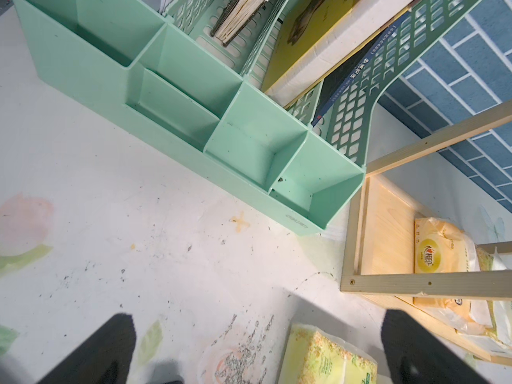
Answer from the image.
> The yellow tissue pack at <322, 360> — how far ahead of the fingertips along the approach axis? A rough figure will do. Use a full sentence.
Ignoring sideways offset, the yellow tissue pack at <322, 360> is ahead of the fingertips along the gripper's pointing direction by 8 centimetres.
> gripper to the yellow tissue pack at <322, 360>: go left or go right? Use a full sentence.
To bring the tool in line with the yellow tissue pack at <322, 360>, nudge it right.
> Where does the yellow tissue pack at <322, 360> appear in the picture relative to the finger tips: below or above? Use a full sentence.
The yellow tissue pack at <322, 360> appears below the finger tips in the picture.
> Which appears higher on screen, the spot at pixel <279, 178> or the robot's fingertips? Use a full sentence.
In the picture, the spot at pixel <279, 178> appears higher than the robot's fingertips.
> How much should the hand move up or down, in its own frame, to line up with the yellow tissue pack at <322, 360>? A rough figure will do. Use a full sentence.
For the arm to point straight at the yellow tissue pack at <322, 360>, its up/down shift in the end effector's frame is 18 centimetres down.
